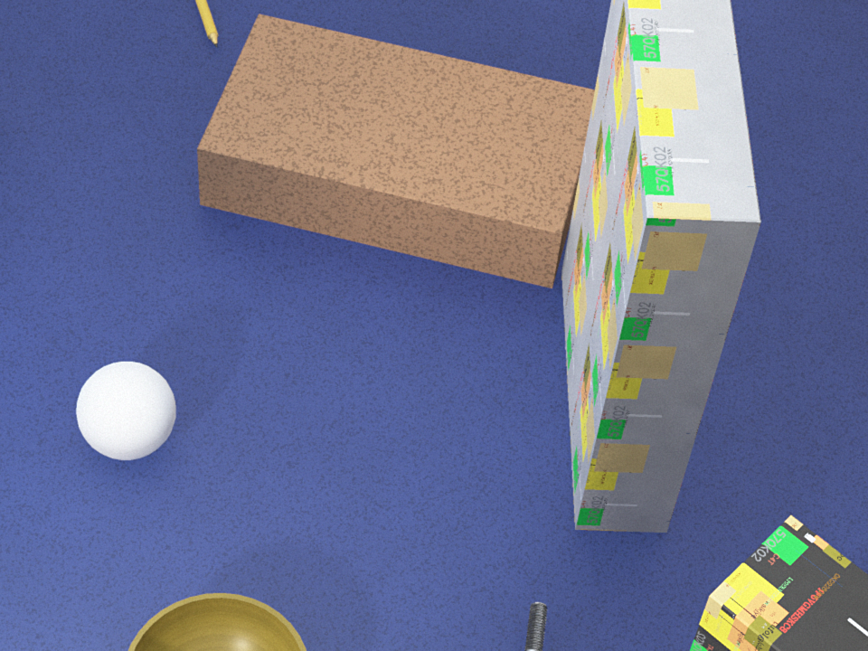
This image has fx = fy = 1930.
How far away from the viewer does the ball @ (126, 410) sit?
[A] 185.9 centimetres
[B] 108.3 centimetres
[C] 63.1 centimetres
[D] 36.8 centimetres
[B] 108.3 centimetres
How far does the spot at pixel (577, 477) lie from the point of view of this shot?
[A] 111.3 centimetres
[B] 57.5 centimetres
[A] 111.3 centimetres
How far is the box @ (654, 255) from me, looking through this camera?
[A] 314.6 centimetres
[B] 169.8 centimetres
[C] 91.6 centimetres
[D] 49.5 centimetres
[C] 91.6 centimetres
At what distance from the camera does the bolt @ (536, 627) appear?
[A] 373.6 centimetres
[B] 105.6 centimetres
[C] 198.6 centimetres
[B] 105.6 centimetres
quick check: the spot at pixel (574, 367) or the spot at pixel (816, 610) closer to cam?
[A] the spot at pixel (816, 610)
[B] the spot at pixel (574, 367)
[A] the spot at pixel (816, 610)
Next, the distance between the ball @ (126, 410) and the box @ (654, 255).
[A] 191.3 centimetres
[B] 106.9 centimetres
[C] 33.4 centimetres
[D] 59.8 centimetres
[C] 33.4 centimetres
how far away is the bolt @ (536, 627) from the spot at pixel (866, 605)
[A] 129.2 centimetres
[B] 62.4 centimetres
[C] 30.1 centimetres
[C] 30.1 centimetres
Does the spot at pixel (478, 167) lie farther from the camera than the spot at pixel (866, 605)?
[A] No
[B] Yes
[B] Yes
